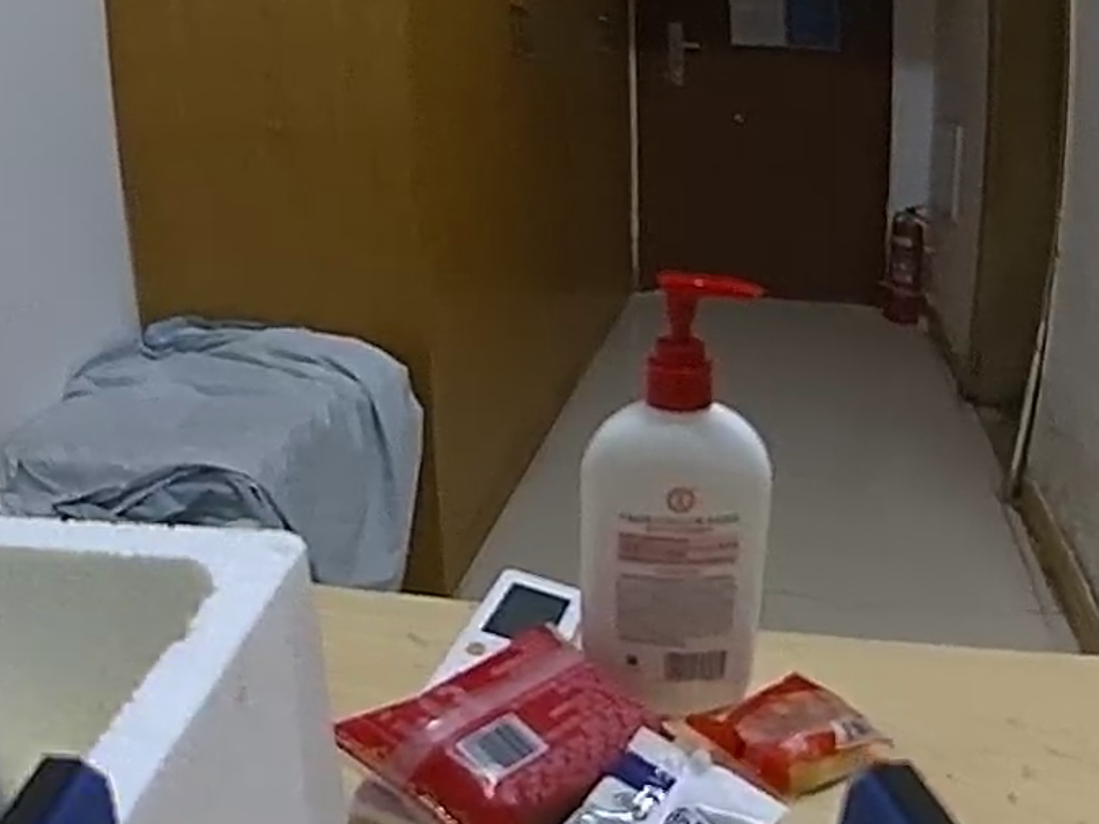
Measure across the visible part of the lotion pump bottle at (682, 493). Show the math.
Real size ≈ 7.8 cm
Opposite edges: (582, 493), (769, 493)
Apparent size = 769 - 582 = 187 px
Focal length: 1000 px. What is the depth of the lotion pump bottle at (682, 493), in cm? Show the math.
Distance = focal length · real size / apparent size = 1000 · 7.8 / 187 = 41.7 cm
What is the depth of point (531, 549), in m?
2.147
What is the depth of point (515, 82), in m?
2.098
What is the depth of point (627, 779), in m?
0.378
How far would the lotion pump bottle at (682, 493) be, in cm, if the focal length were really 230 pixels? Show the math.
Distance = focal length · real size / apparent size = 230 · 7.8 / 187 = 9.6 cm
